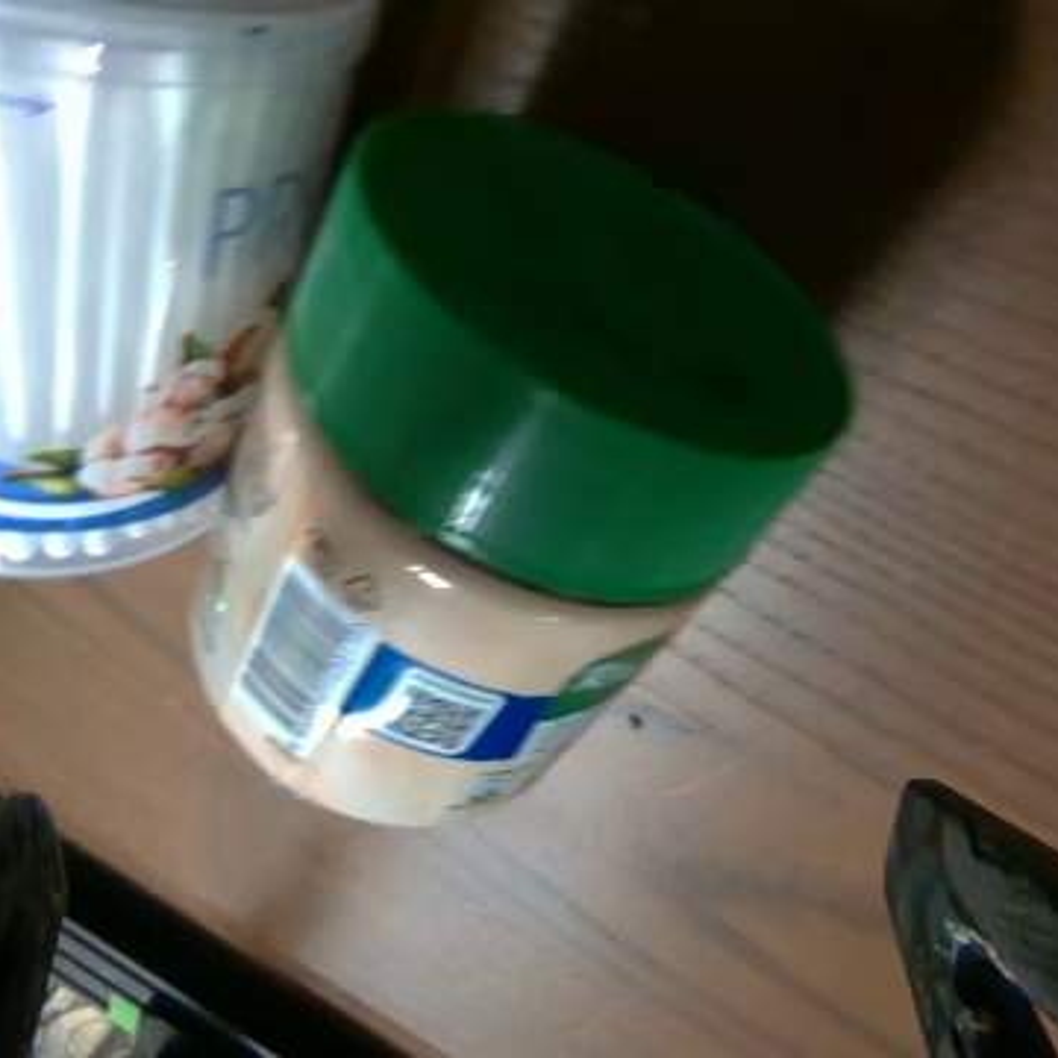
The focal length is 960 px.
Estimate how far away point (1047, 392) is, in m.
0.130
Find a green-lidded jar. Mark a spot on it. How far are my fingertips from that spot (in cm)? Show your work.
Where the fingertips would meet: pixel (453, 875), depth: about 9.5 cm
Green-lidded jar: pixel (553, 415), depth: about 9.0 cm
Forward = object depth - fingertip depth = 9.0 - 9.5 = -0.5 cm
Right of the fingertips: about 0.9 cm
Down from the fingertips: about -4.5 cm
Total distance = sqrt(forward^2 + right^2 + down^2) = sqrt((-0.5)^2 + 0.9^2 + (-4.5)^2) = 4.6 cm
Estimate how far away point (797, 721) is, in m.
0.178
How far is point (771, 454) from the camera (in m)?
0.096
